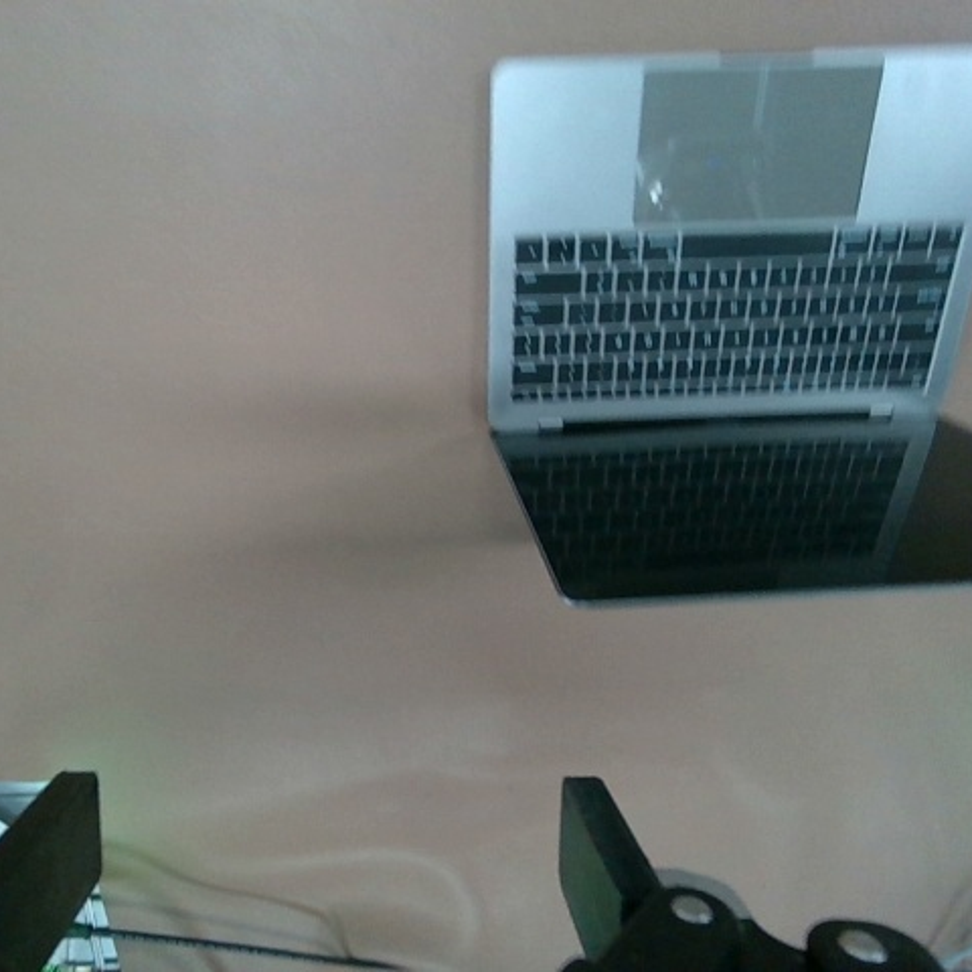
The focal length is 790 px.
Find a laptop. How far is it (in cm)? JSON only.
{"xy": [738, 237], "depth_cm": 46.6}
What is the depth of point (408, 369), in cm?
49.4
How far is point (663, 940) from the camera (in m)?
0.098
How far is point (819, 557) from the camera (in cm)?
34.6
